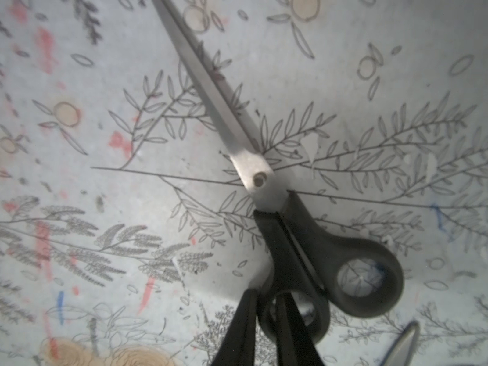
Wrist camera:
In a straight line, how far is the box black-handled scissors @ (292, 227) from the fingertips?
~3.9 cm
